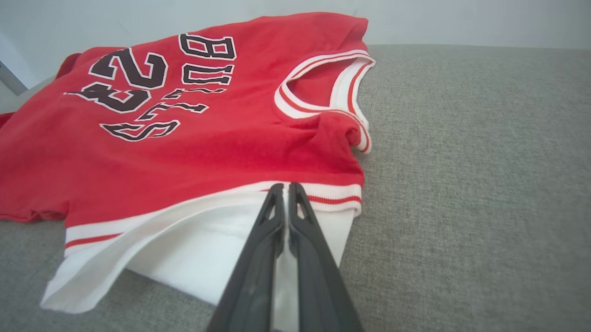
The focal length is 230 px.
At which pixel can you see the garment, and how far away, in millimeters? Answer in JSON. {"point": [182, 152], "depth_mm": 159}
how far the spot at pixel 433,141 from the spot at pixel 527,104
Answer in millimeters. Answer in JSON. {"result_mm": 86}
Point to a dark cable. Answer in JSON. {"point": null}
